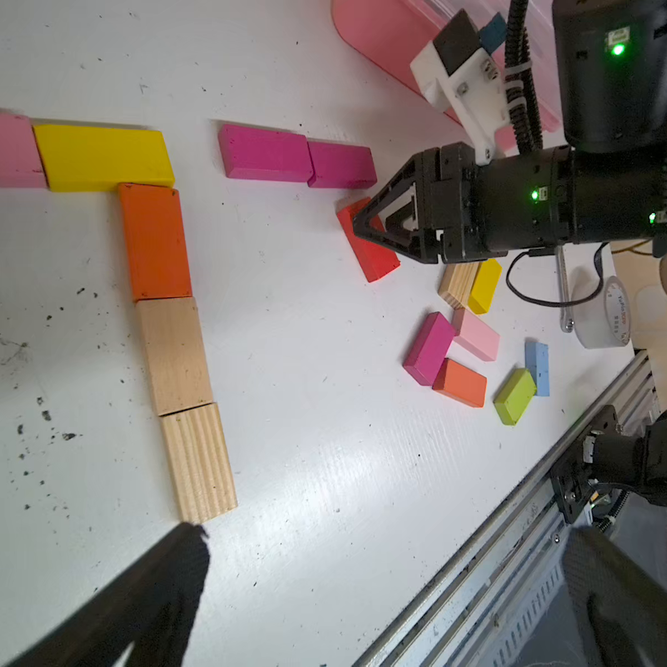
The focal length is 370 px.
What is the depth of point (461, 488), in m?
0.356
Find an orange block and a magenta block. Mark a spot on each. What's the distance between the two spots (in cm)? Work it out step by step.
Orange block: pixel (154, 232), depth: about 20.8 cm
Magenta block: pixel (343, 165), depth: about 29.5 cm
Gap across the image: about 11.9 cm
Depth gap = 29.5 - 20.8 = 8.7 cm
Straight-line distance = sqrt(gap across the image^2 + depth gap^2) = sqrt(11.9^2 + 8.7^2) = 14.7 cm
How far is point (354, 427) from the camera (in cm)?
29.1
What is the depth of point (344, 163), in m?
0.296
